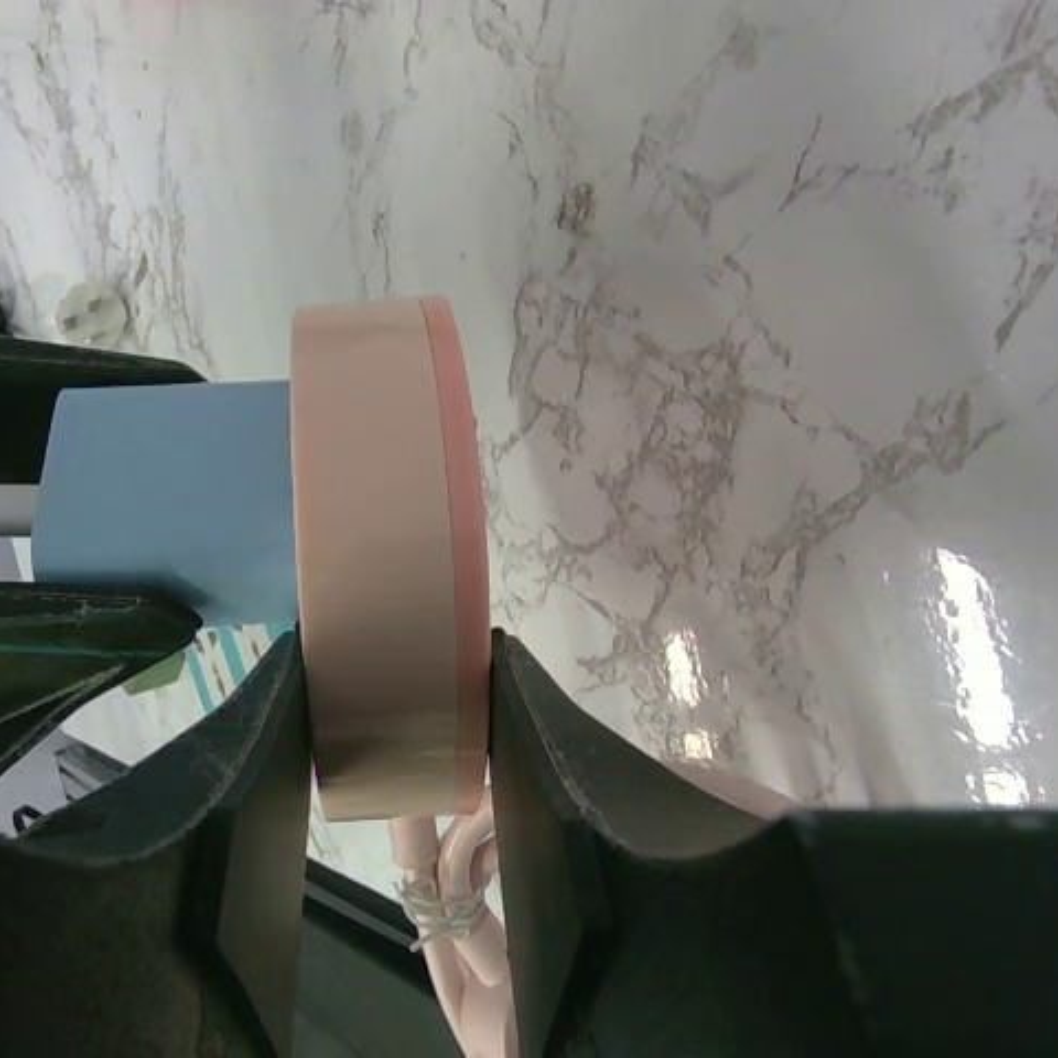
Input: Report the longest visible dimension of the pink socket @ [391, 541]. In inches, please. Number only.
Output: 3.4
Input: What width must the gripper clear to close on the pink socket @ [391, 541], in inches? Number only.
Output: 1.1
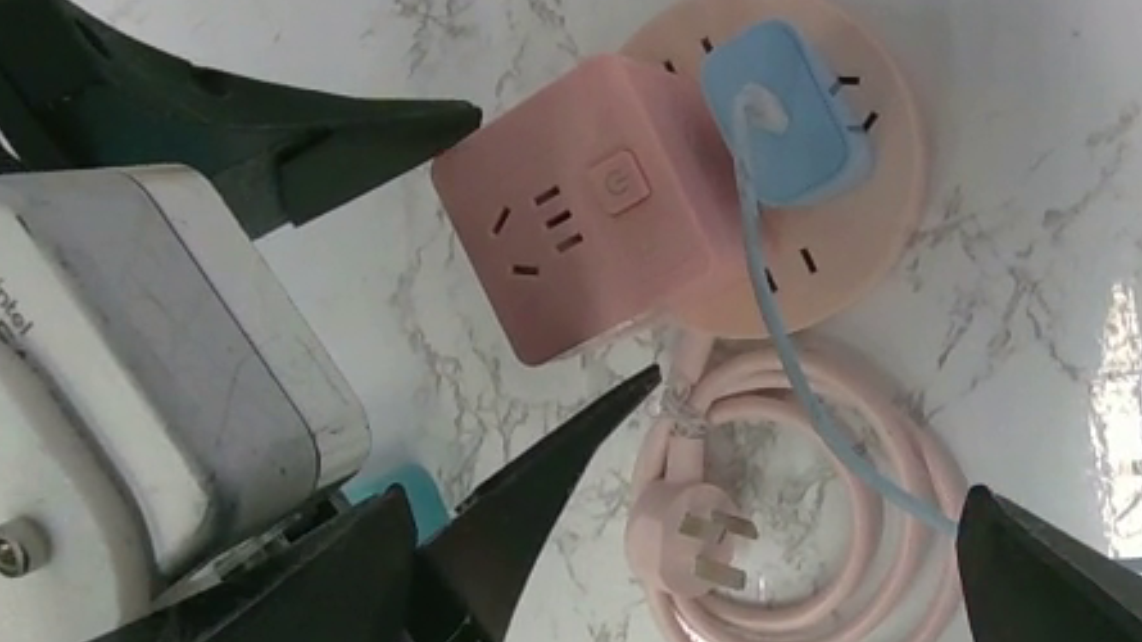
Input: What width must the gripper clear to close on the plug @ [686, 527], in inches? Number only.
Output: 1.4
